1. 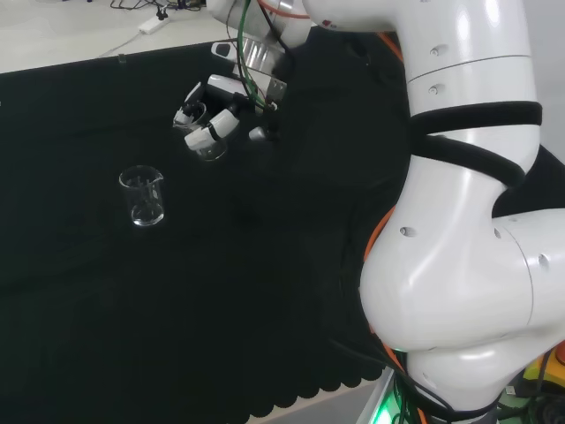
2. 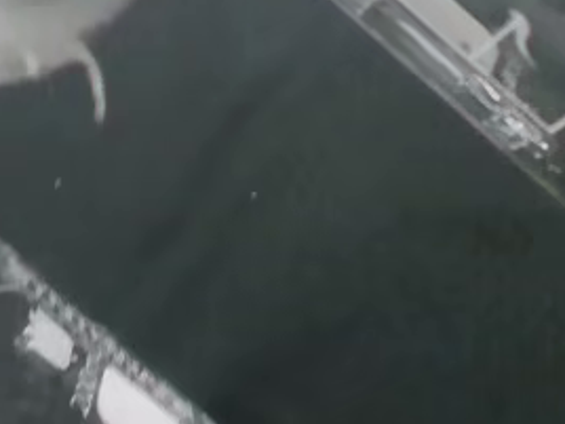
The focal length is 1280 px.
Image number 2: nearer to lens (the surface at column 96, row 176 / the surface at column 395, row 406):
the surface at column 395, row 406
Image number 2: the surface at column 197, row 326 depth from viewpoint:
0.29 m
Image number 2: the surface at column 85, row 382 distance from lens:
0.22 m
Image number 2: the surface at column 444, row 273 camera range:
0.25 m
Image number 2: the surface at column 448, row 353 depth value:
0.23 m
